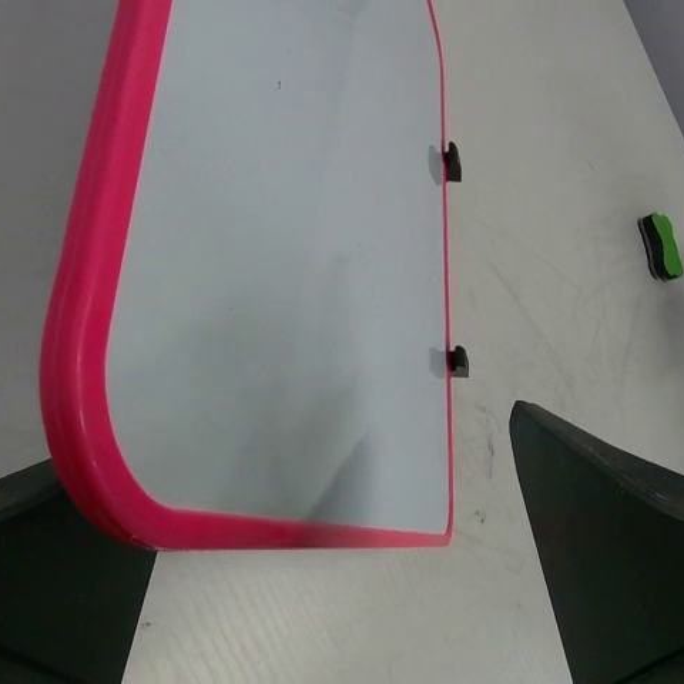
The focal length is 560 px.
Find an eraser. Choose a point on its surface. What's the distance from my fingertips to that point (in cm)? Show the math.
Where the fingertips would meet: at (346, 415), depth ≈ 14.9 cm
Eraser: at (664, 247), depth ≈ 59.1 cm
Forward = object depth − fingertip depth = 59.1 − 14.9 = 44.2 cm
Right of the fingertips ≈ 33.4 cm
Down from the fingertips ≈ -12.8 cm
Straight-line distance = √(forward² + right² + down²) = √(44.2² + 33.4² + (-12.8)²) = 56.9 cm
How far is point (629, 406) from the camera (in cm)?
50.4
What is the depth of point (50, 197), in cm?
25.7
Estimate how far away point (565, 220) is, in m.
0.518
